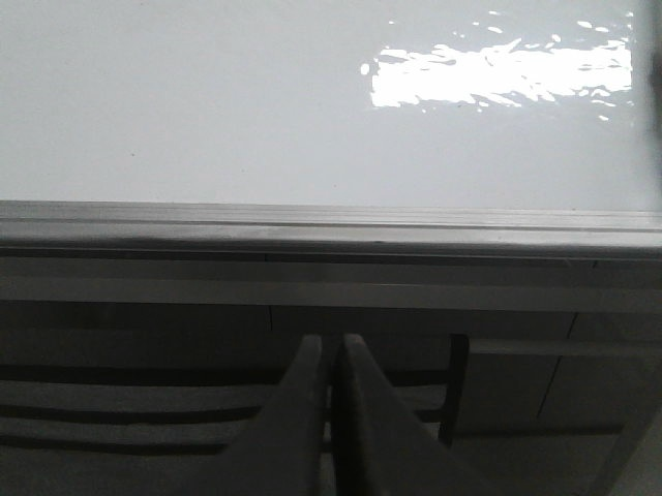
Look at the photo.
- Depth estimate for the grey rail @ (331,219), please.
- 9.3in
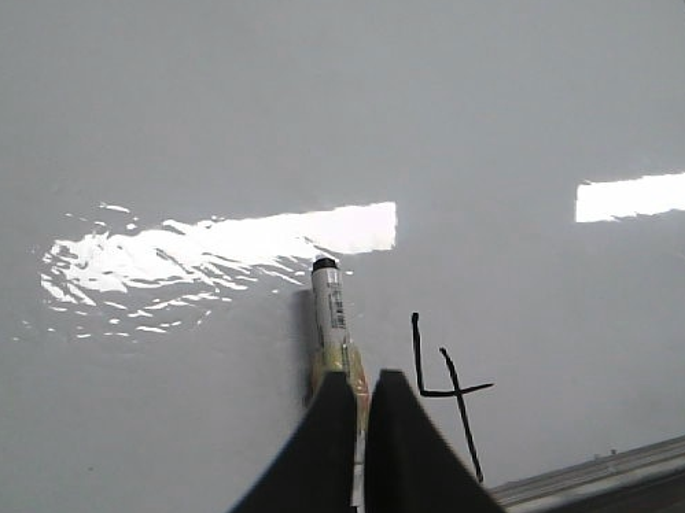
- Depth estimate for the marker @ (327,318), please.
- 13.9in
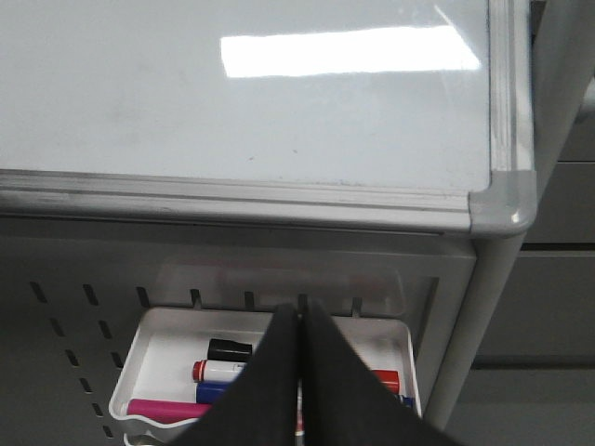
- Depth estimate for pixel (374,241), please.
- 11.2in
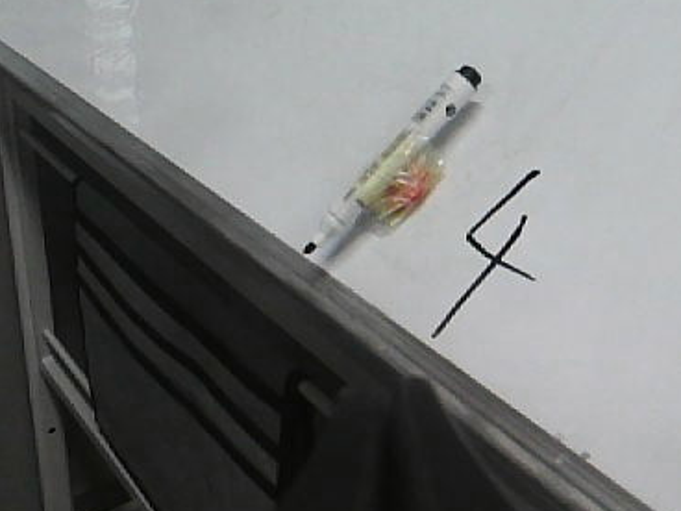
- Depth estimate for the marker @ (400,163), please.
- 18.2in
